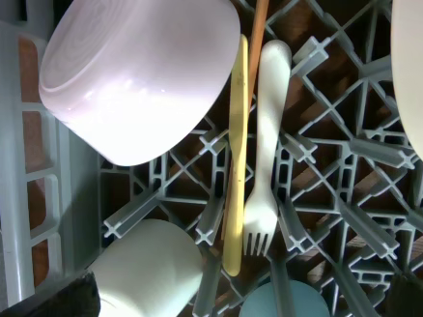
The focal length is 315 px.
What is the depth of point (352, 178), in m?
0.251
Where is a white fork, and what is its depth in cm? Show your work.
Pixel: (266, 164)
Opposite edges: (257, 254), (276, 40)
Apparent size = sqrt((276 - 257)^2 + (254 - 40)^2) = 215 px
Actual size ≈ 16.3 cm
Depth = focal length * actual size / apparent size = 315 * 16.3 / 215 = 23.9 cm
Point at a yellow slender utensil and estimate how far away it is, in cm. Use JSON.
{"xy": [238, 156], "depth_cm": 21.5}
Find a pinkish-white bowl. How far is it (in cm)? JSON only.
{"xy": [141, 81], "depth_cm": 13.7}
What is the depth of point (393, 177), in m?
0.250
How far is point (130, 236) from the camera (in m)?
0.226
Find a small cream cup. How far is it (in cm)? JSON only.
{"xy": [145, 281], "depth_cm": 19.0}
